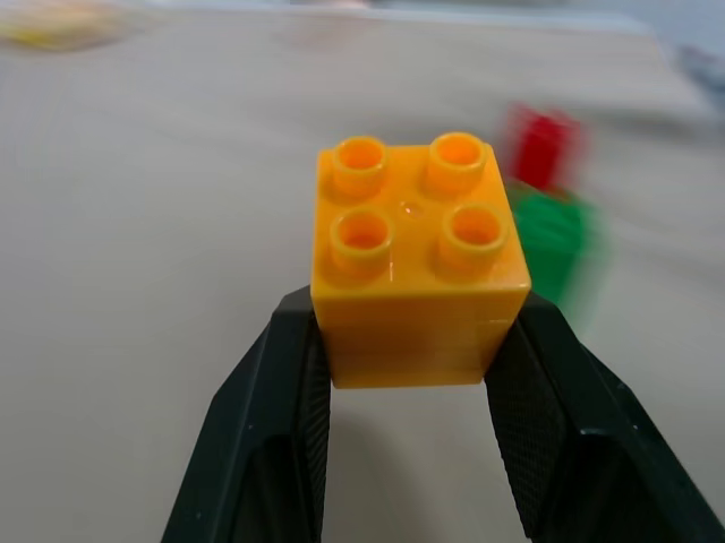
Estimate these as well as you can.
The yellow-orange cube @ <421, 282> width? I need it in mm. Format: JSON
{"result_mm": 33}
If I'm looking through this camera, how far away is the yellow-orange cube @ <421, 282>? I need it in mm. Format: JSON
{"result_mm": 70}
